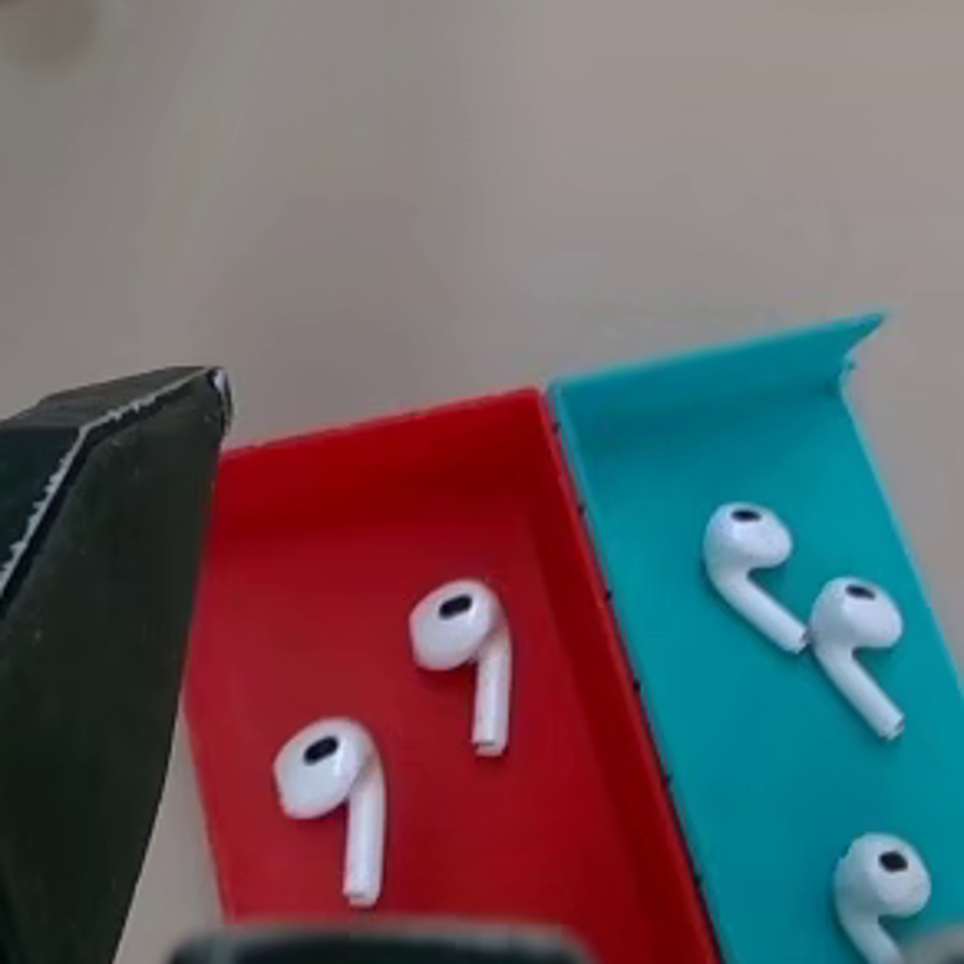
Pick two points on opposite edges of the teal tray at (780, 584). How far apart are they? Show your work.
True span: about 11.0 cm
Edge pixels: (709, 352), (889, 939)
Span in pixels = sqrt((889 - 709)^2 + (939 - 352)^2) = 614 px
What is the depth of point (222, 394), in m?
0.10
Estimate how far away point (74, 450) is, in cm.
7.4
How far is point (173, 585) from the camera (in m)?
0.09
